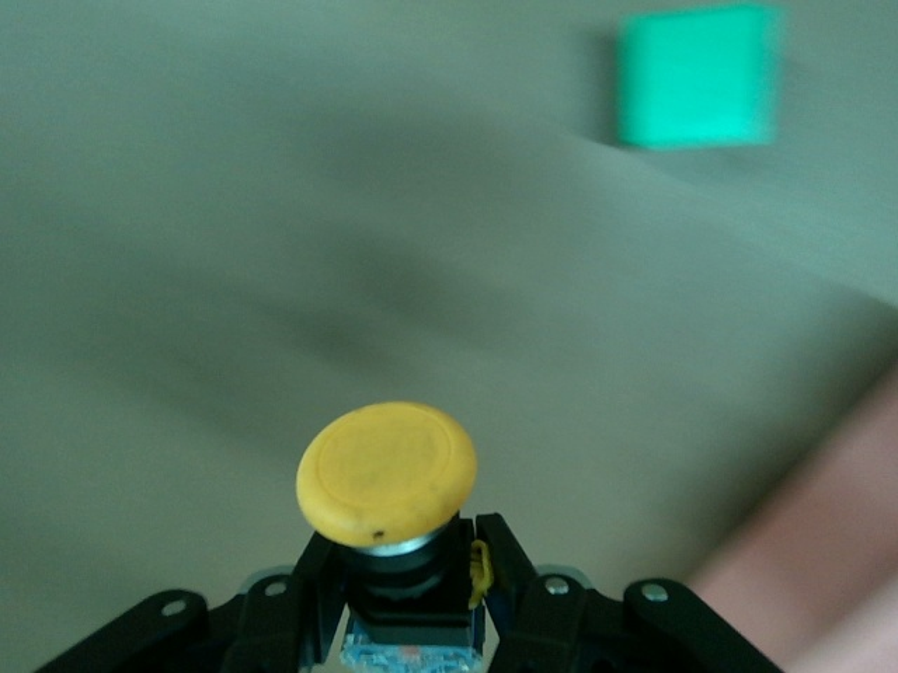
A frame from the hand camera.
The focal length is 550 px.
- the orange cap grip opening (cm): 4
